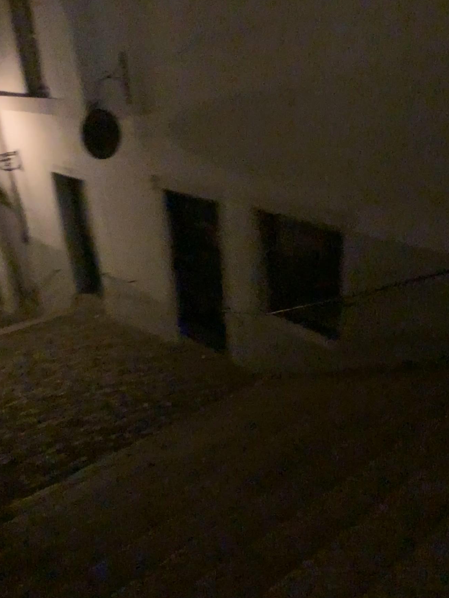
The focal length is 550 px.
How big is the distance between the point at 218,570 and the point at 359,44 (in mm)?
3716

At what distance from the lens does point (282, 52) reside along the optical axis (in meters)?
4.78

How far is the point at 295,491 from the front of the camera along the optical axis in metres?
2.98

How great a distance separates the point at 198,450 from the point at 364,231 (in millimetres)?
2301

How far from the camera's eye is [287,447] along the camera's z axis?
12.3ft

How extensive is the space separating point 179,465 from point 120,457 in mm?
1003

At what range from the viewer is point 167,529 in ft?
10.1

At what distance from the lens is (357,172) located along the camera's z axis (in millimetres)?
4568

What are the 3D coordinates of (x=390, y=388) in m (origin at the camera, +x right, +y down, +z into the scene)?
(1.31, 0.71, 4.36)

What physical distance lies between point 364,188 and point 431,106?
87cm

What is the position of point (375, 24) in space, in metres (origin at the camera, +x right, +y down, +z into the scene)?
(1.10, -2.01, 3.99)

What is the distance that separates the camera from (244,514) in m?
2.92

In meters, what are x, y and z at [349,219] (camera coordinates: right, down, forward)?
(1.10, -0.71, 4.84)

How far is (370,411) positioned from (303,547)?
1.71 metres

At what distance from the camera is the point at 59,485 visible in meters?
4.74

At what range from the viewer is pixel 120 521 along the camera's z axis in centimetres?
345

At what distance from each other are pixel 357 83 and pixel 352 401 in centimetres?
249

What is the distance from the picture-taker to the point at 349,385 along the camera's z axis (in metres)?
4.81

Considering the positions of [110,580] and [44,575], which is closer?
[110,580]
